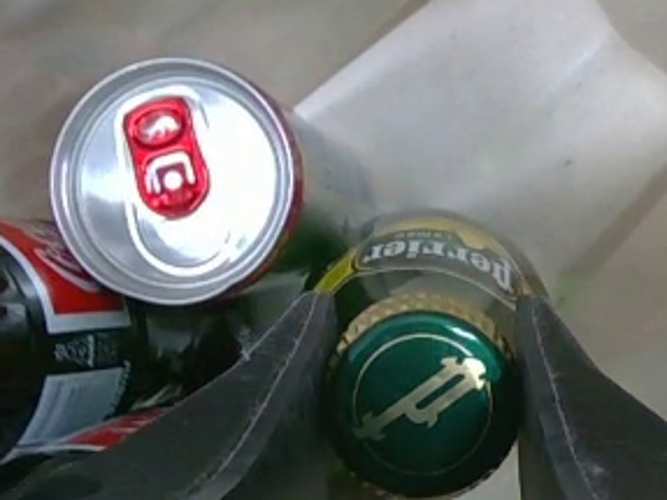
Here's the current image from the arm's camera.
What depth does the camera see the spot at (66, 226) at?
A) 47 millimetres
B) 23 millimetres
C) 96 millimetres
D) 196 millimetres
D
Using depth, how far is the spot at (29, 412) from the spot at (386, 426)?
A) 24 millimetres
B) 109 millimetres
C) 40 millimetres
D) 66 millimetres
B
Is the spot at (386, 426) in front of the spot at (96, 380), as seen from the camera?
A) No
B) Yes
B
